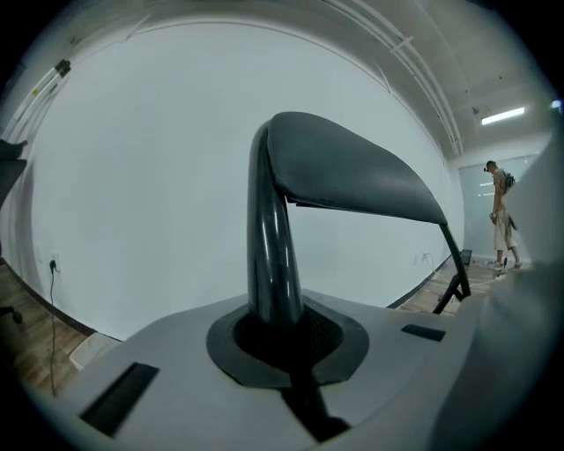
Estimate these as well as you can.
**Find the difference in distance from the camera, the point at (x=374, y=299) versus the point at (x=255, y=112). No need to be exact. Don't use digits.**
twenty-six centimetres

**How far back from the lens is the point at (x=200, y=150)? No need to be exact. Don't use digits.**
thirty-three centimetres

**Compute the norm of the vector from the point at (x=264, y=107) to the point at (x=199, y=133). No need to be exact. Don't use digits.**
twenty-three centimetres

